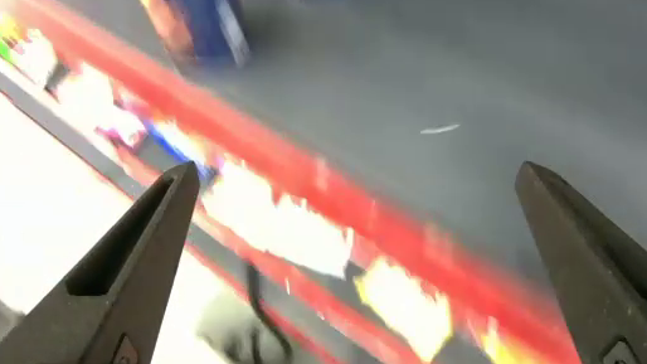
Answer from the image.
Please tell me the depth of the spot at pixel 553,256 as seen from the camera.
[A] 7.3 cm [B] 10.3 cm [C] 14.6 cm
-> [B] 10.3 cm
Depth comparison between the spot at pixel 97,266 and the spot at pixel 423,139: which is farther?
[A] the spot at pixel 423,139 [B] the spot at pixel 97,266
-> [A] the spot at pixel 423,139
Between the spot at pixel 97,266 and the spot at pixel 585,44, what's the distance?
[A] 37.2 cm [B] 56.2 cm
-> [A] 37.2 cm
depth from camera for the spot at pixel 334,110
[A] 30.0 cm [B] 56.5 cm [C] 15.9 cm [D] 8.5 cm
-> [A] 30.0 cm
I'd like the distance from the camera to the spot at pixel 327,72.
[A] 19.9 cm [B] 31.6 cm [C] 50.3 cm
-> [B] 31.6 cm
